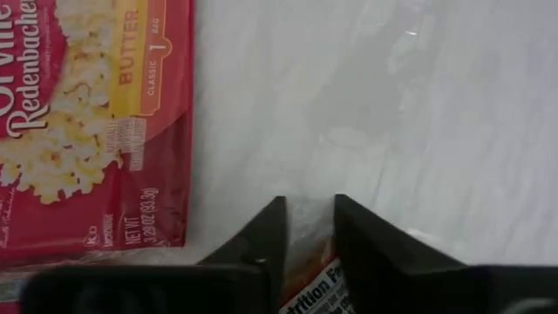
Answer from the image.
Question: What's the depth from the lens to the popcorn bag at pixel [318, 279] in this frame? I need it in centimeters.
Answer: The popcorn bag at pixel [318, 279] sits about 9.2 centimeters away.

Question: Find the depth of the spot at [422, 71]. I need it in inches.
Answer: Somewhere near 4.3 inches.

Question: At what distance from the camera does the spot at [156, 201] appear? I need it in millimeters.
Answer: I'd estimate 90 millimeters.

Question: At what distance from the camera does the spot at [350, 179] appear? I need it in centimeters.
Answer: Depth: 10.2 centimeters.

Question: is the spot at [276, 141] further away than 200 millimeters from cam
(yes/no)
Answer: No

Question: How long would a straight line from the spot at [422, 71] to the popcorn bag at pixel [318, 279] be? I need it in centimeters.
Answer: Roughly 8.7 centimeters in a straight line.

